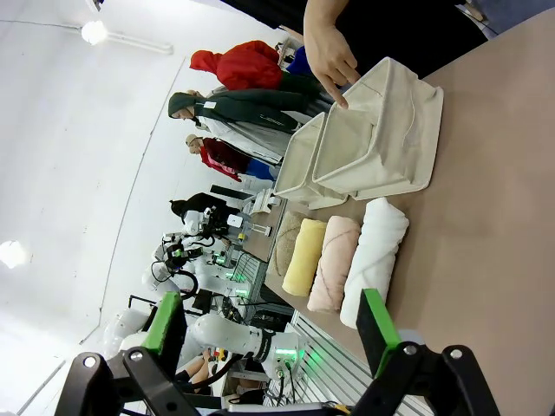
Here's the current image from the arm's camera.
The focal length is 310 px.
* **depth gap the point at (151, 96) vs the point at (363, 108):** 3.89 meters.
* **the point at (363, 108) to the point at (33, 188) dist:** 5.02 meters.
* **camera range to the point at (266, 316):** 2.21 meters.
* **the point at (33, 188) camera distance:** 3.79 meters.
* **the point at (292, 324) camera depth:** 1.24 meters.
